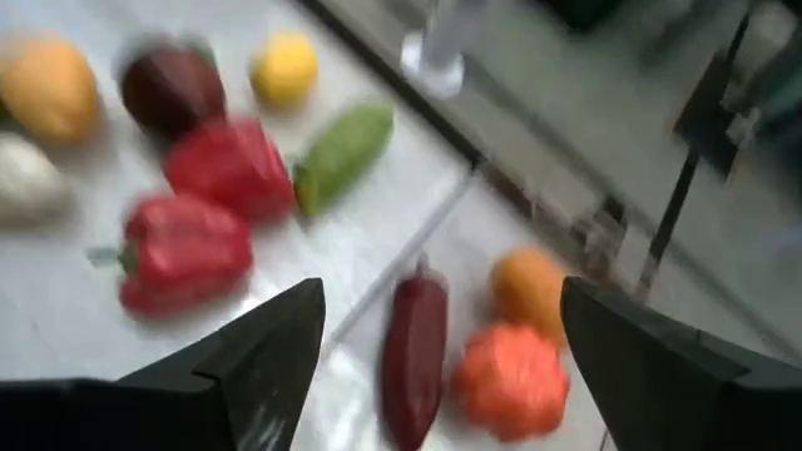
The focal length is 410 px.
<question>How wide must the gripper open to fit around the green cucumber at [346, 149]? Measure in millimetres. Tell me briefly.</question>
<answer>Close to 46 millimeters.</answer>
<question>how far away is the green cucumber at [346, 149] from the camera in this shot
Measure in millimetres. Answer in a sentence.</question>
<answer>It's roughly 325 millimeters from the lens.</answer>
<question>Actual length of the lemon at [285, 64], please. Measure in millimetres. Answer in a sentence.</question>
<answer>It measures roughly 70 millimeters.</answer>
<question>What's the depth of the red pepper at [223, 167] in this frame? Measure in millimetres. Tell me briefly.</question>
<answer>Estimated at 270 millimeters.</answer>
